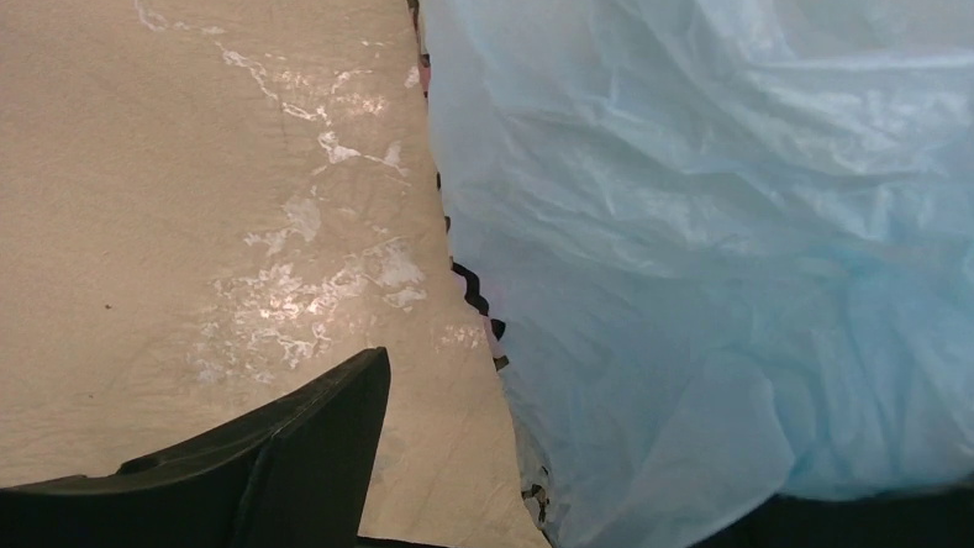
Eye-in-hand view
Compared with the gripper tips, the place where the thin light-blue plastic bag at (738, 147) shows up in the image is higher.
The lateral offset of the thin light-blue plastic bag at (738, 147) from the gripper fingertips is 4 inches right.
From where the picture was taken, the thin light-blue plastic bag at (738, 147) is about 10 inches away.
